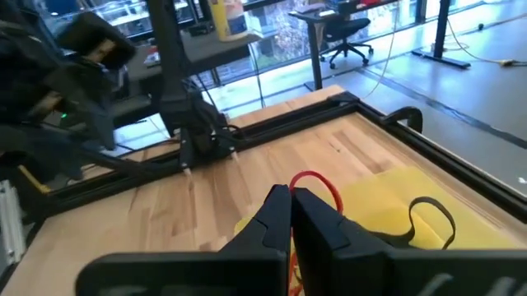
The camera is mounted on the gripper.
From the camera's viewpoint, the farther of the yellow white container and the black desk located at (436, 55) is the black desk.
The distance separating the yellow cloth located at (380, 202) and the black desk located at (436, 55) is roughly 321 cm.
